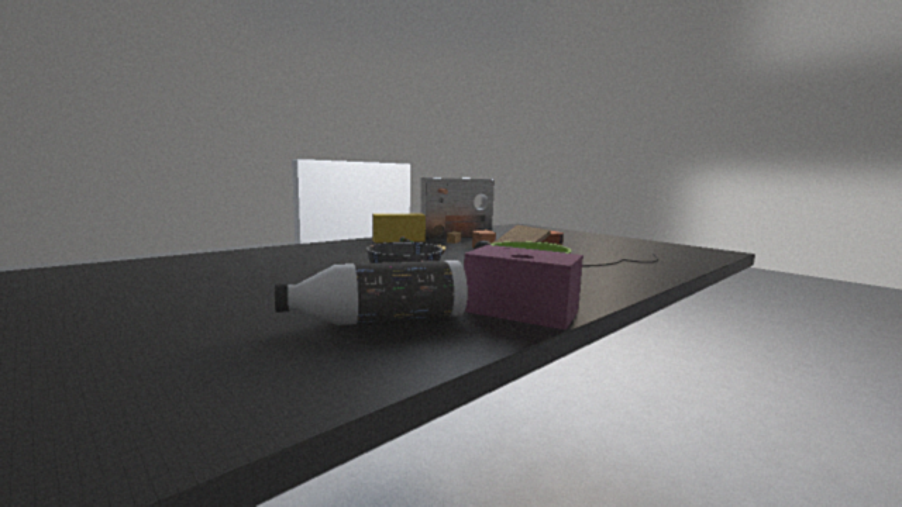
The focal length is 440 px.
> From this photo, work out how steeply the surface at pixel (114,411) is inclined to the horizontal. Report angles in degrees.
0°
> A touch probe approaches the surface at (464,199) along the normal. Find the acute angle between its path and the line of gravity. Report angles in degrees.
90°
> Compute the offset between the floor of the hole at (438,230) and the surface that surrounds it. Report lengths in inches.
0.3 inches
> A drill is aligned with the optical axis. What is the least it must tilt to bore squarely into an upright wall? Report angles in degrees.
10°
